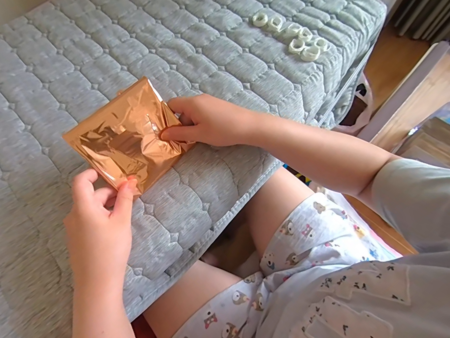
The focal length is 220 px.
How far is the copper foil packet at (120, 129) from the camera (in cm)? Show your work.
Edges: (94, 169), (171, 110)
Real size ~ 13.4 cm
Size in pixels = sqrt((171 - 94)**2 + (169 - 110)**2) = 97 px
Depth = focal length * real size / size in pixels = 220 * 13.4 / 97 = 30.4 cm
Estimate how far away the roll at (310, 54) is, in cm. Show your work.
Edges: (300, 53), (320, 53)
Real size ~ 3.7 cm
Size in pixels = 320 - 300 = 20 px
Depth = focal length * real size / size in pixels = 220 * 3.7 / 20 = 40.7 cm
